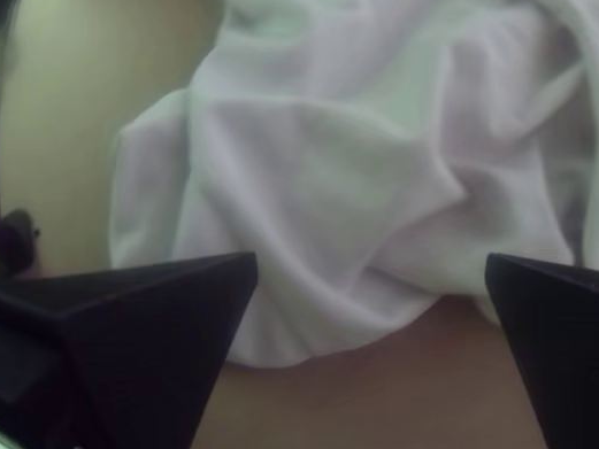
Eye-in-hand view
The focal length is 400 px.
[request] Distance of the point at (393, 405) from the lens?
[A] 50.2 centimetres
[B] 20.2 centimetres
[C] 79.1 centimetres
[D] 31.8 centimetres
[reply] B
[request] Determine the distance from the point at (415, 215) to the point at (97, 266).
[A] 34.5 centimetres
[B] 20.4 centimetres
[reply] B
[request] What is the true 3D distance from the point at (362, 133) to the point at (339, 310)?
[A] 4.8 centimetres
[B] 14.2 centimetres
[C] 8.3 centimetres
[reply] C
[request] For this image, determine the depth of the point at (321, 148).
[A] 32.5 centimetres
[B] 17.9 centimetres
[C] 9.9 centimetres
[reply] B
[request] Tell me if the point at (362, 133) is farther away than the point at (97, 266).
[A] Yes
[B] No
[reply] B
[request] How far is the point at (127, 397) from me, looking through this camera?
[A] 3.9 centimetres
[B] 6.2 centimetres
[reply] B
